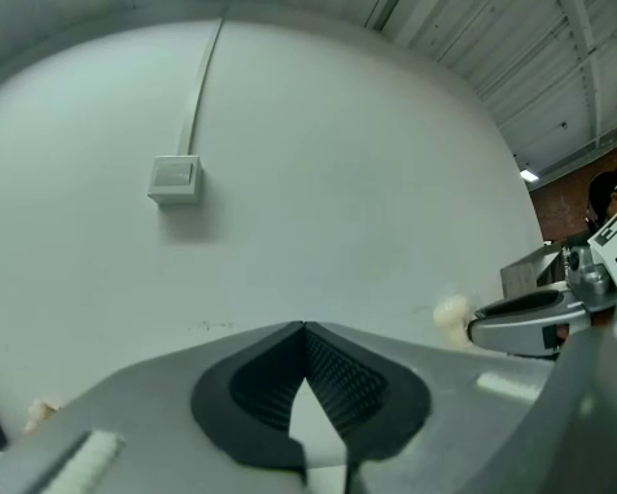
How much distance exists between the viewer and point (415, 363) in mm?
60

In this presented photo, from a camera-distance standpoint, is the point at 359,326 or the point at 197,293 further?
the point at 359,326

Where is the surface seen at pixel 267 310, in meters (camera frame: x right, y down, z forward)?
(-0.071, 0.112, 0.335)

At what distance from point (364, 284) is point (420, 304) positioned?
0.551 ft

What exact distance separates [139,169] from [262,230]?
0.949 feet

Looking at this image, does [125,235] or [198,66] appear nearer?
[125,235]

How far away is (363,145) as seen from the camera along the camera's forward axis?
1.567ft

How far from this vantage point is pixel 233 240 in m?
0.339

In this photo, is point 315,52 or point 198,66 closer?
point 198,66

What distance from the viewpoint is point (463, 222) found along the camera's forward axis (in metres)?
0.552

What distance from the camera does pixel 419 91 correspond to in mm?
683

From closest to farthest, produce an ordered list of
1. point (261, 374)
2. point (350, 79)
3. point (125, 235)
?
point (261, 374) < point (125, 235) < point (350, 79)

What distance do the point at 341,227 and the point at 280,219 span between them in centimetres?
12.9

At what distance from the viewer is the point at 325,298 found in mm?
369

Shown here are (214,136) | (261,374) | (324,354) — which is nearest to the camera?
(261,374)

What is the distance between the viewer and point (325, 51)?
549 mm

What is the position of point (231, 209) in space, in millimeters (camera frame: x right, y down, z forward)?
(-145, -69, 347)

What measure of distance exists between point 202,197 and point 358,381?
1.222 ft

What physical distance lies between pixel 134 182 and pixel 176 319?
27.8 cm

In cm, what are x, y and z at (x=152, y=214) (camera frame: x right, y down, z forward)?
(-28.8, -5.4, 29.9)

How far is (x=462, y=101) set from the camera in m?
0.866

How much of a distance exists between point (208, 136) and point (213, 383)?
0.455m

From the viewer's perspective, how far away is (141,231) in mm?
289
